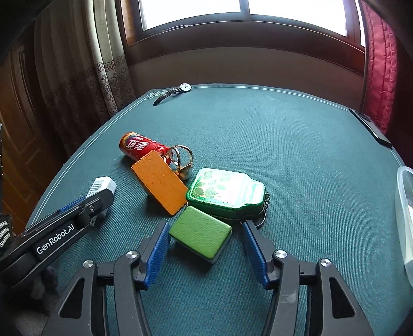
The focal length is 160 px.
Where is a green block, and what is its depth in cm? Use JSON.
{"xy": [200, 231], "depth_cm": 10.9}
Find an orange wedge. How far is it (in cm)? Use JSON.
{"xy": [160, 178], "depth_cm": 14.1}
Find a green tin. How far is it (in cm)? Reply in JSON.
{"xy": [227, 191], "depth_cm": 12.7}
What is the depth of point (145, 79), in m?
0.600
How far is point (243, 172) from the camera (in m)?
0.166
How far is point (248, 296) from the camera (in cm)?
9.1
